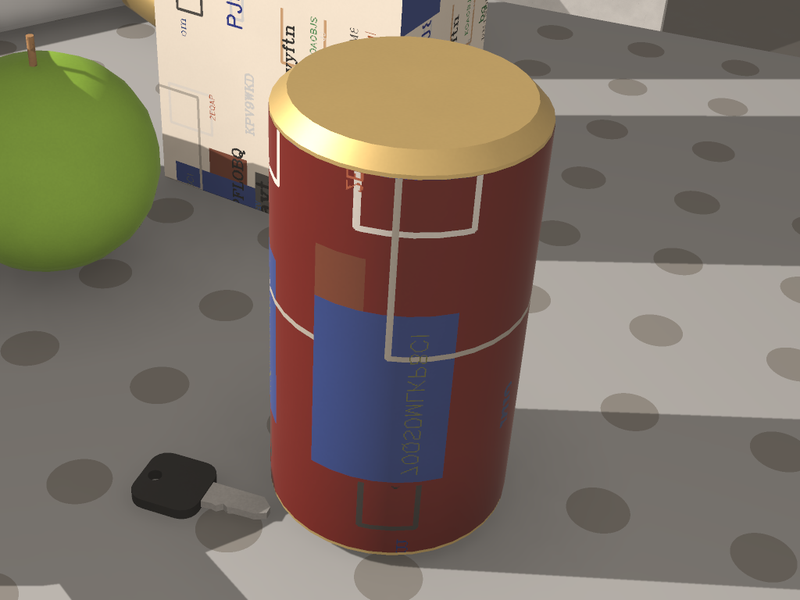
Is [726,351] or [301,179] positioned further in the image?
[726,351]

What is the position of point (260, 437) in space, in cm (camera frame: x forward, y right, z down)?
(36.7, -4.1, 4.1)

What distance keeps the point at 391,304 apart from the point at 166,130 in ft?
0.724

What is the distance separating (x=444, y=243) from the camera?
271mm

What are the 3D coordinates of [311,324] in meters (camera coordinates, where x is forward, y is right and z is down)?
(0.293, -0.021, 0.006)

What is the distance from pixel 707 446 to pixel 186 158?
0.223 metres

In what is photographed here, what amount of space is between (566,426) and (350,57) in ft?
0.462

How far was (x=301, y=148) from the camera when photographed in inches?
10.58

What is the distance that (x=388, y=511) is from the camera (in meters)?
0.317

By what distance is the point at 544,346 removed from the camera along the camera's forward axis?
41.1 centimetres

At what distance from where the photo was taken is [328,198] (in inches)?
10.62

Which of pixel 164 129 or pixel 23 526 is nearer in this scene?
pixel 23 526

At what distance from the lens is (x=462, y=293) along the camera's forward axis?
281 mm

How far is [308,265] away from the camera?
284mm

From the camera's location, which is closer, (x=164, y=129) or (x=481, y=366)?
(x=481, y=366)

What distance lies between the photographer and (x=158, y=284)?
16.81 inches

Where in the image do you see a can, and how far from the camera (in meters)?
[400, 285], 0.277 meters

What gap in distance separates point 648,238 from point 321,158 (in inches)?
9.11
